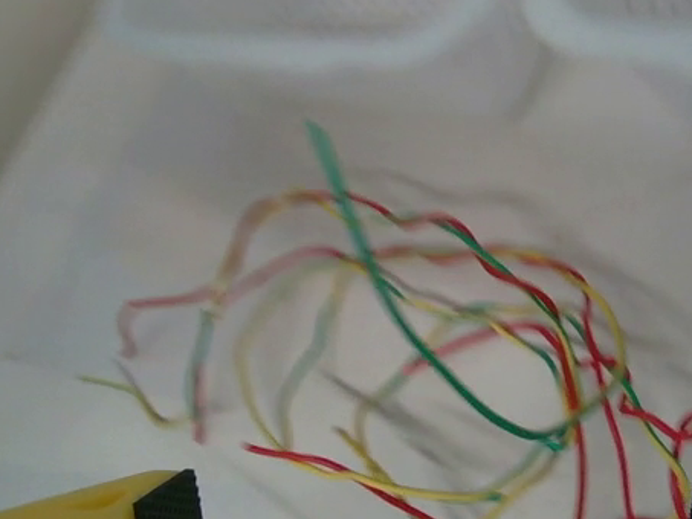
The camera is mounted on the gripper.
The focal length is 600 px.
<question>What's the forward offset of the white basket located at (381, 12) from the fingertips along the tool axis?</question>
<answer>13.5 in</answer>
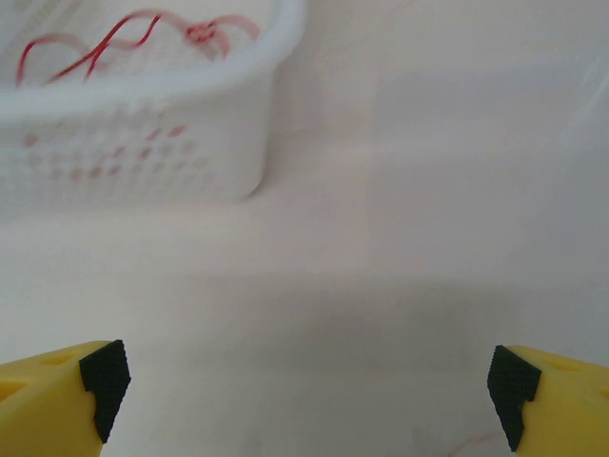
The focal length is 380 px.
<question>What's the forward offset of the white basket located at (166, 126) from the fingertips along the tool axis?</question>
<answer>3.0 in</answer>
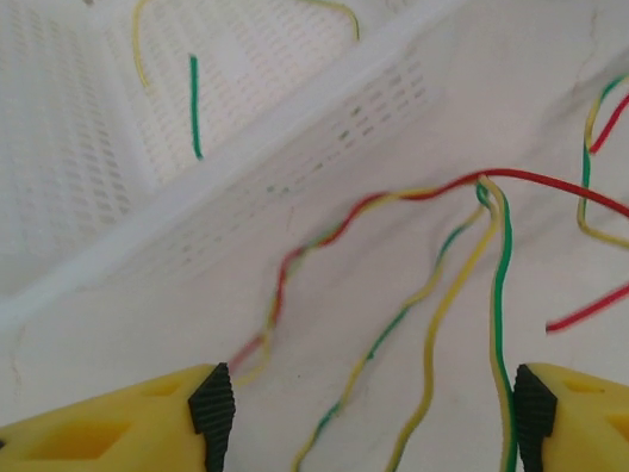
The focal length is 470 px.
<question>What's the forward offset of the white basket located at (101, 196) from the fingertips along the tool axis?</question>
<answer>7.2 in</answer>
